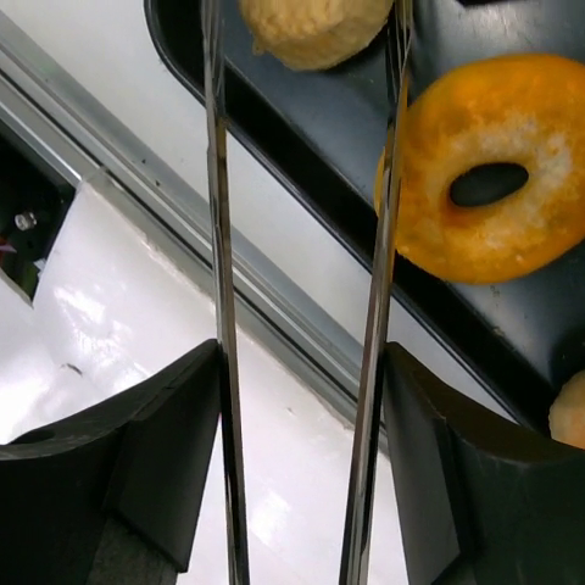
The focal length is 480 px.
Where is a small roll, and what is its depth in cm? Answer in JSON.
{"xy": [316, 27], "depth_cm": 18.1}
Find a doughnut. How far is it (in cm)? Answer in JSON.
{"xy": [505, 171], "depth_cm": 20.4}
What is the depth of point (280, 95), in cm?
23.2
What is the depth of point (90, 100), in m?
0.274
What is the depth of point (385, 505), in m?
0.304
